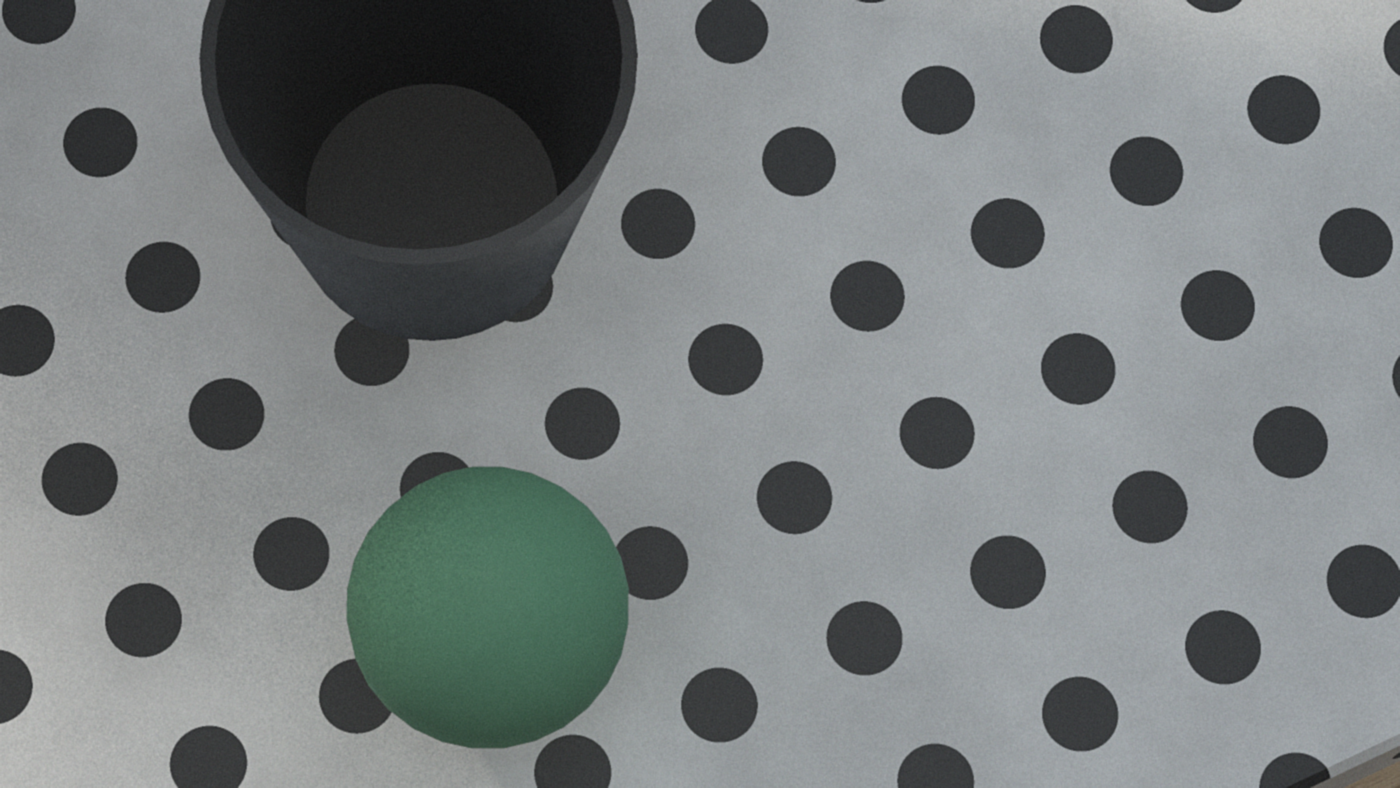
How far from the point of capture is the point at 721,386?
0.937m

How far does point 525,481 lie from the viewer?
88.3cm

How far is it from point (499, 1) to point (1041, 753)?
0.625 ft

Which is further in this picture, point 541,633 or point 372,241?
point 372,241

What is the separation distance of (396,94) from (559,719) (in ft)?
0.491

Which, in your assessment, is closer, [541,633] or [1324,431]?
[541,633]

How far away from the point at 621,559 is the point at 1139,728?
0.378 feet

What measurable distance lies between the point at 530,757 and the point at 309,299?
0.358 feet

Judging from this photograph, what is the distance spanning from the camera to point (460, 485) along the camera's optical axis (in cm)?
88.0

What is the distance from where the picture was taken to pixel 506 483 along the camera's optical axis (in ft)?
2.888

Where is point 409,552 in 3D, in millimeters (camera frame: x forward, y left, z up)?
(871, 57, -31)

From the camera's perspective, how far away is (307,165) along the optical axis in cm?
94.0

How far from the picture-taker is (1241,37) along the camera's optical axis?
96.3cm

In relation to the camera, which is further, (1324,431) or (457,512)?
(1324,431)

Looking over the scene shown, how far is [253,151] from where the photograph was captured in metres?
0.885

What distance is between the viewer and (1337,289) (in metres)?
0.947

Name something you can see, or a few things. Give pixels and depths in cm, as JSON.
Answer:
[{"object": "ball", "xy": [487, 607], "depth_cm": 86.4}]

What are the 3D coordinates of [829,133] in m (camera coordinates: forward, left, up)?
(0.954, -0.028, 0.056)
